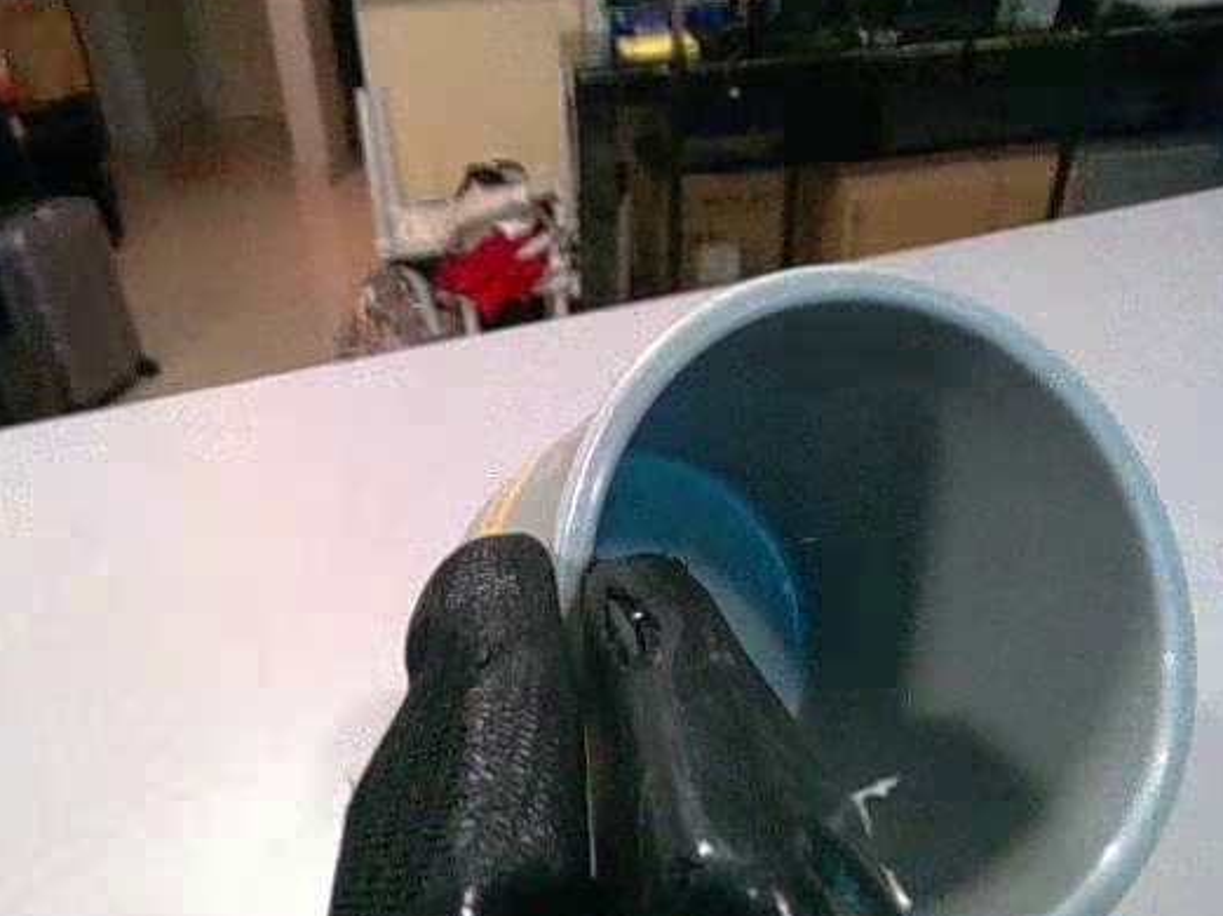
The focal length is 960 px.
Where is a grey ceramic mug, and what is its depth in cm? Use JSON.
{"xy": [919, 517], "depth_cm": 13.3}
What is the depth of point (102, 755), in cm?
31.1
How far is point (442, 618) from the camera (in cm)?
7.9
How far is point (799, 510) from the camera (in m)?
0.15
